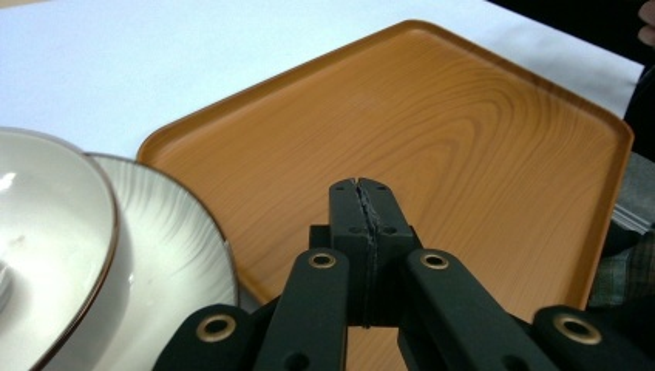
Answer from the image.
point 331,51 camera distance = 32.4 centimeters.
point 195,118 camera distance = 23.7 centimeters.
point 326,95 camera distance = 29.2 centimeters.
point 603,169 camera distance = 28.9 centimeters.
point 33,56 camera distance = 27.1 centimeters.
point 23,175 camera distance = 13.2 centimeters.
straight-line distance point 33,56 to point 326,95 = 24.2 centimeters.
